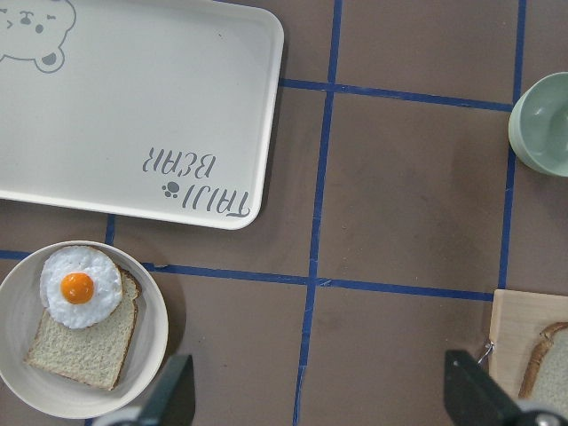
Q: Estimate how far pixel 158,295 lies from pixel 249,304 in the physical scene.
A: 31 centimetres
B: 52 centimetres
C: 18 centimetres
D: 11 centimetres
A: D: 11 centimetres
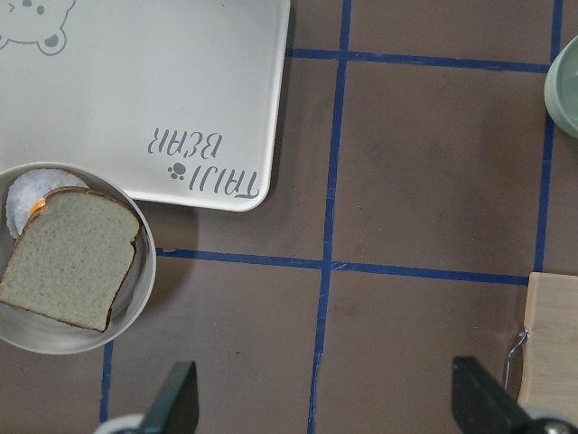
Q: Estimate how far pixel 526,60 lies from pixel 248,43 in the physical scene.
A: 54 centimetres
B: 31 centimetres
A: B: 31 centimetres
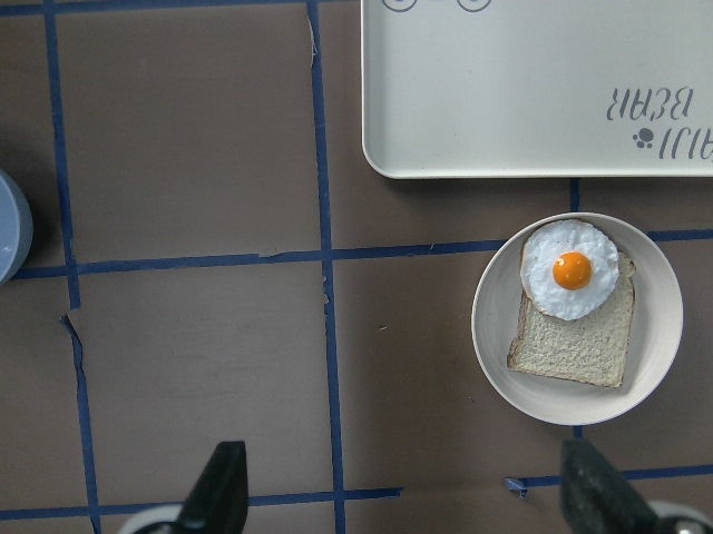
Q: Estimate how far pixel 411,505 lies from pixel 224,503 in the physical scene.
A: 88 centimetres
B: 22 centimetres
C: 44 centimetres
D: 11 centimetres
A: C: 44 centimetres
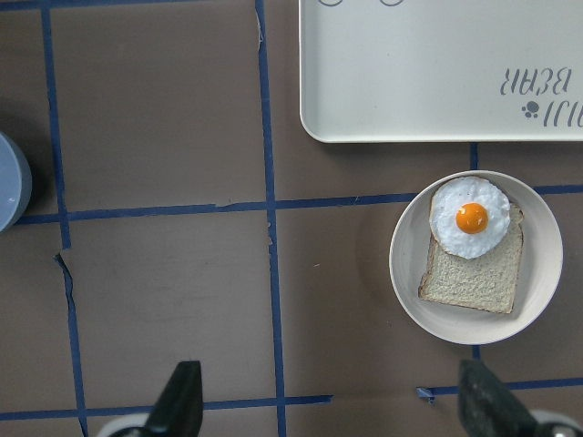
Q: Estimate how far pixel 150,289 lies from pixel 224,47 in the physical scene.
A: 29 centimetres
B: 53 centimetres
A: A: 29 centimetres
